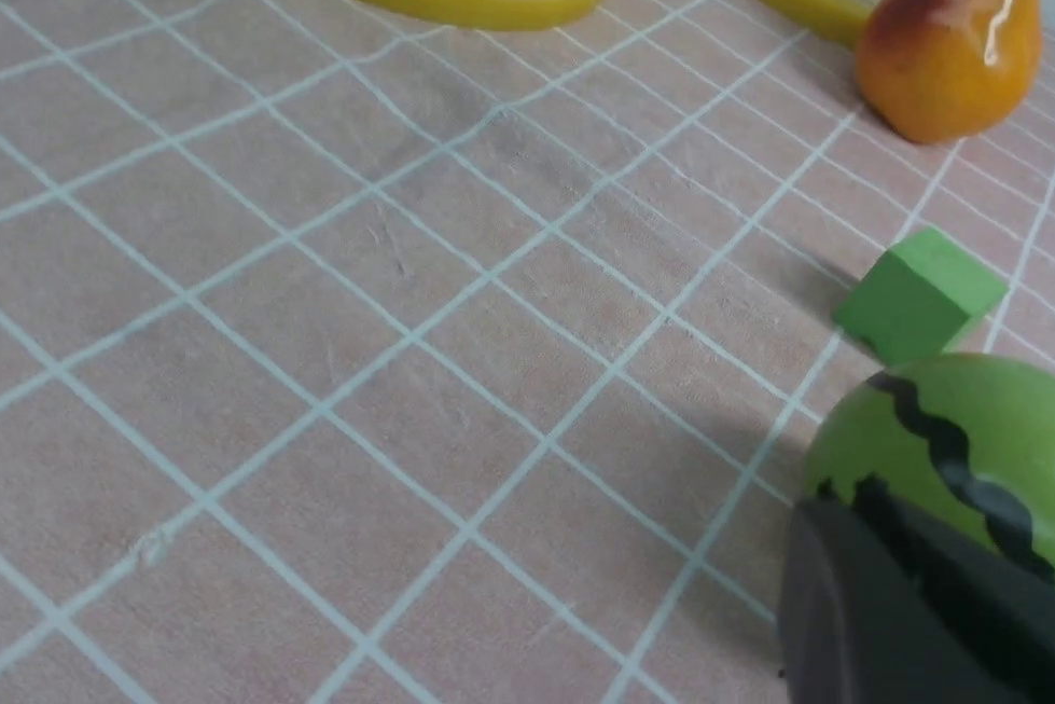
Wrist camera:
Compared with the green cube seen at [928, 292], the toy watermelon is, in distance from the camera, closer.
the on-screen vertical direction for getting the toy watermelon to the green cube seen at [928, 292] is up
